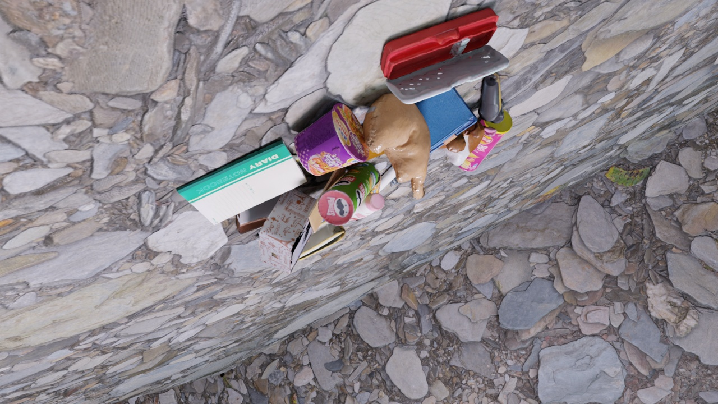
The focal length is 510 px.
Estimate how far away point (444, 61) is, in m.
0.778
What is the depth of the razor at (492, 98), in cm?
111.4
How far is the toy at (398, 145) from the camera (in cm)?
96.7
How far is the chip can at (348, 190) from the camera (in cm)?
107.1
